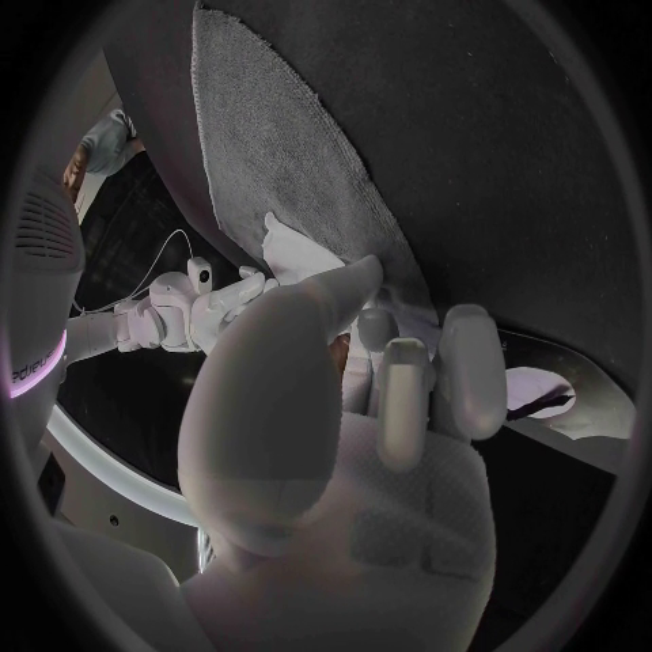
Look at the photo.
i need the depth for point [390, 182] Roughly 0.071 metres.
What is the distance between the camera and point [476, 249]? It's 0.067 metres away.
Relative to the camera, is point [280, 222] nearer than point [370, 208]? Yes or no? no
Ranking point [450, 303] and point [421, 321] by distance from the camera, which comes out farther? I'd go with point [421, 321].
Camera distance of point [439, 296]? Around 0.108 metres.
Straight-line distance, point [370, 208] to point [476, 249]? Roughly 0.056 metres.
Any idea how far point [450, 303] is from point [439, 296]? They're about 0.009 metres apart.
